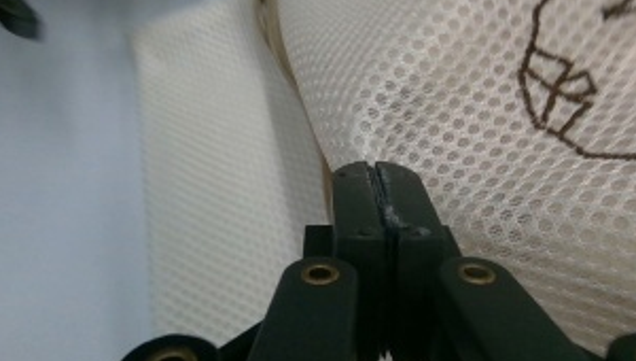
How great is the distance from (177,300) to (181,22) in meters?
0.150

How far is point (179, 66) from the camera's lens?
0.236m

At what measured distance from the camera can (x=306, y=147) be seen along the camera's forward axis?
0.661ft

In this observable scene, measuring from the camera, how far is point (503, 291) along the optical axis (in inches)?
2.63

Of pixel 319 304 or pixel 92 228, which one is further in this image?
pixel 92 228

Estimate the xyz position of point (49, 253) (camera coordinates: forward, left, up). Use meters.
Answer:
(0.197, 0.111, -0.031)

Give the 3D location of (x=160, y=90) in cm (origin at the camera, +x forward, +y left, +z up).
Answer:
(23.0, 7.6, 4.4)

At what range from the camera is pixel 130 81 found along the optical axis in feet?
0.776

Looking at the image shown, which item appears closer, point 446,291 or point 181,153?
point 446,291

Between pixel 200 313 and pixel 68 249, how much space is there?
0.219ft

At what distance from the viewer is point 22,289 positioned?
7.54 inches

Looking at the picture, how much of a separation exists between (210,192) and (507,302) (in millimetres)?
153

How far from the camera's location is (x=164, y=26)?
25.2 centimetres

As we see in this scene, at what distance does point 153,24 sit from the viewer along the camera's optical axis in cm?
25.3

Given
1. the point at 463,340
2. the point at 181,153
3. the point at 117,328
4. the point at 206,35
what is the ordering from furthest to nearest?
the point at 206,35 → the point at 181,153 → the point at 117,328 → the point at 463,340

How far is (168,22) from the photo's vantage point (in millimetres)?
253

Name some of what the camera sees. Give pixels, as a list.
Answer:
- mesh [554, 209]

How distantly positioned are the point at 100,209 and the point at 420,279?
0.549 feet
